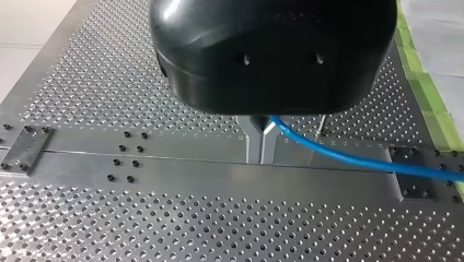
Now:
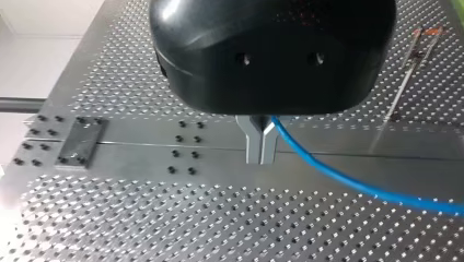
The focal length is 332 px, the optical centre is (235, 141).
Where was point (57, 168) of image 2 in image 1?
[0, 175]
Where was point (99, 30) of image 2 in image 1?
[57, 42]
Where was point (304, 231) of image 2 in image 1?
[230, 236]
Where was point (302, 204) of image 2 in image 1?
[231, 211]
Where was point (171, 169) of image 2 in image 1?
[110, 177]
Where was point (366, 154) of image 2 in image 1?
[295, 165]
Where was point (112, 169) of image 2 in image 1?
[53, 176]
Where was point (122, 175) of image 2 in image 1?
[62, 182]
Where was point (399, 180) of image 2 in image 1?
[323, 190]
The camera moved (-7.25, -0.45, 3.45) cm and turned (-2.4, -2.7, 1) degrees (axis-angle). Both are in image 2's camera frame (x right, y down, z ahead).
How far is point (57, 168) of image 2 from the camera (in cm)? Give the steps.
Same point in image 1: (0, 175)
Lens distortion: small
Corrected for the turn = (0, 175) rotated by (2.4, 2.7, -1) degrees = (24, 164)
Parallax in x = 24 − 57 = -33 px
Pixels from centre = 24 − 235 = -211 px
Depth = (focal length × move right − pixels from centre × move ahead) / parallax = (332 × (-7.25) − (-211) × 3.45) / (-33) = (-2407 − (-727.95)) / (-33) = -1679.05 / (-33) = 50.9 cm
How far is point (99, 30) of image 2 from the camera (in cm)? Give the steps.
Same point in image 1: (57, 42)
Lens distortion: small
Corrected for the turn = (57, 42) rotated by (2.4, 2.7, -1) degrees = (73, 32)
Parallax in x = 73 − 99 = -26 px
Pixels from centre = 73 − 235 = -162 px
Depth = (focal length × move right − pixels from centre × move ahead) / parallax = (332 × (-7.25) − (-162) × 3.45) / (-26) = (-2407 − (-558.9)) / (-26) = -1848.1 / (-26) = 71.1 cm
